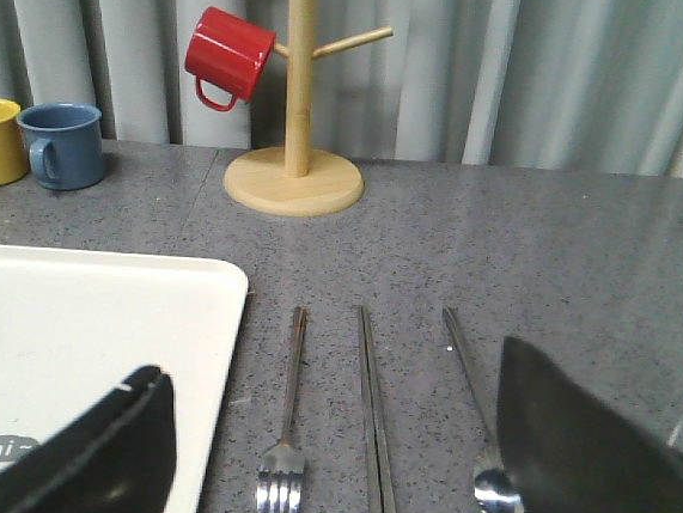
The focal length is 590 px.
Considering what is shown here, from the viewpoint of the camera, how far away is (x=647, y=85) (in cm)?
68.0

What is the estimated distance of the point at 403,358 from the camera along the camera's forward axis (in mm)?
419

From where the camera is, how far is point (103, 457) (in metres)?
0.085

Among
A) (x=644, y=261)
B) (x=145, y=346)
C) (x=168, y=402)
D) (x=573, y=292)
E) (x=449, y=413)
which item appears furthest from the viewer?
(x=644, y=261)

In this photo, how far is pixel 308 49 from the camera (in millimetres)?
552

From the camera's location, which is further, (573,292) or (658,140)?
(658,140)

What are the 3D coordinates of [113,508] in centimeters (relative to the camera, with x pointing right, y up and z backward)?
(-3.4, -3.7, -8.8)

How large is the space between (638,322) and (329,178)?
1.042ft

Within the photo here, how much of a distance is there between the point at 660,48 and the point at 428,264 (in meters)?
0.388

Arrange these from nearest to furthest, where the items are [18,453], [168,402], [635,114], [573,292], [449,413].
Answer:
[168,402] → [18,453] → [449,413] → [573,292] → [635,114]

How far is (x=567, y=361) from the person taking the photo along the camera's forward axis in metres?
0.429

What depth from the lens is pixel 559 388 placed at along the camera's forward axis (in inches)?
3.87

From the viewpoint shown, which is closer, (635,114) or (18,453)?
(18,453)

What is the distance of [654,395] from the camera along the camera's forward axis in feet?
1.338

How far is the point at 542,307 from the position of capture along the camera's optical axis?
482 mm

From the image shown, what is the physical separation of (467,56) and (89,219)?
43.9 centimetres

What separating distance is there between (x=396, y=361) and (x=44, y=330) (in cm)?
24.6

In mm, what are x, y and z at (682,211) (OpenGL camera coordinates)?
(367, 49, -647)

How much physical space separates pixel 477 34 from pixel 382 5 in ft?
0.363

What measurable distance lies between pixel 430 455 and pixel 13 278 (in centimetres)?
33.8

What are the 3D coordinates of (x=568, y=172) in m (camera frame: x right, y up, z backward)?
(0.271, 0.100, -0.712)

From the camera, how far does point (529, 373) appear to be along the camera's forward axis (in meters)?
0.105
